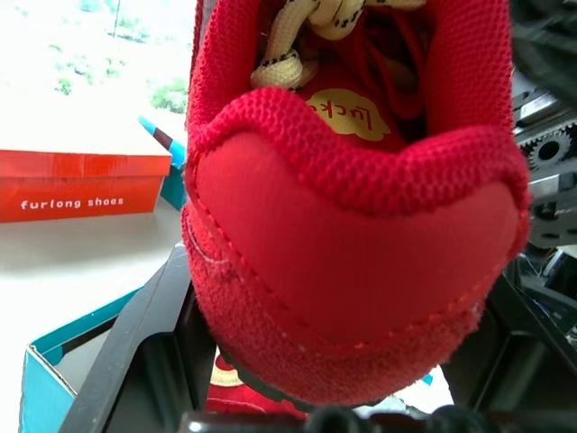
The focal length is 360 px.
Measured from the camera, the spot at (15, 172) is 316 millimeters away.
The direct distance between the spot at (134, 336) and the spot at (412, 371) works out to 49 millimeters.
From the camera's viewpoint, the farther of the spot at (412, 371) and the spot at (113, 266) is the spot at (113, 266).
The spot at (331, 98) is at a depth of 79 millimeters.
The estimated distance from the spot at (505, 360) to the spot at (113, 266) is 366 millimeters.
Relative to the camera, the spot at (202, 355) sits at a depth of 72 millimeters.
